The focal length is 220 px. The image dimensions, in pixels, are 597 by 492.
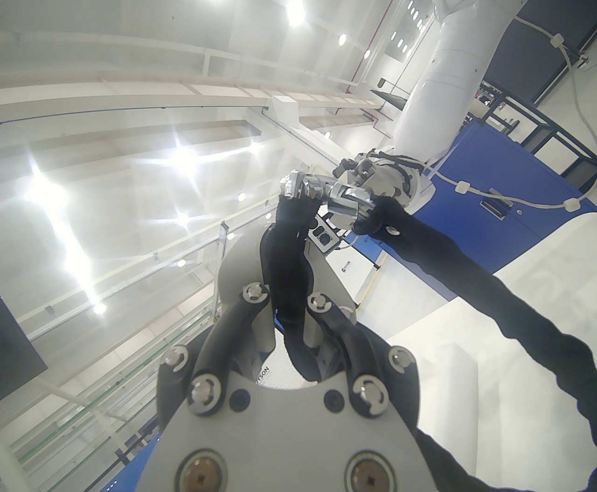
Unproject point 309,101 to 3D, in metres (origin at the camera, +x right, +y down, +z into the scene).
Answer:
(0.413, -2.932, 4.429)

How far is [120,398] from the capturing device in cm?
414.7

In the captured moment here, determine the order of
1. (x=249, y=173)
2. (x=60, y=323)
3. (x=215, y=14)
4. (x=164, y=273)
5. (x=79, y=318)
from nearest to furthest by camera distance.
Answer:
(x=215, y=14), (x=60, y=323), (x=79, y=318), (x=164, y=273), (x=249, y=173)

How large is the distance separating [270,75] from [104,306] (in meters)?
4.891

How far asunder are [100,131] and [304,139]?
120.32 inches

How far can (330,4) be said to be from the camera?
3.445 metres

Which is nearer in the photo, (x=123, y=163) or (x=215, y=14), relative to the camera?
(x=215, y=14)

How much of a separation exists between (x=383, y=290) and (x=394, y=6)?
5.831m

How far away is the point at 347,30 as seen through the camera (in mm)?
4147

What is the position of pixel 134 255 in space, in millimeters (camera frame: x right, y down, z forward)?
(-2689, 153, 3800)

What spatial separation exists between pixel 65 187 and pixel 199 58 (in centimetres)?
242.3

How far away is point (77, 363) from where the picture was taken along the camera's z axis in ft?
12.001

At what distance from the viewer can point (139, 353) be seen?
452.3 centimetres

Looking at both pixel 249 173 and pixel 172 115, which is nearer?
pixel 172 115

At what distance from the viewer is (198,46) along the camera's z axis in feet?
8.833

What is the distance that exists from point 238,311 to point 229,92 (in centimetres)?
408.8

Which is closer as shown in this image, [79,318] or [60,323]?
[60,323]

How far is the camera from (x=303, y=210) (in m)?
0.119

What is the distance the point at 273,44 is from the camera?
133.21 inches

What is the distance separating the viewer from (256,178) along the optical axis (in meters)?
4.972

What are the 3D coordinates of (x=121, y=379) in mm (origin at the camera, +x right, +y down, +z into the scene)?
(-3292, 2621, 4175)

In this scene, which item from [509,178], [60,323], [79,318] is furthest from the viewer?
[79,318]

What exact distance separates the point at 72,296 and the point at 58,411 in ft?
7.968
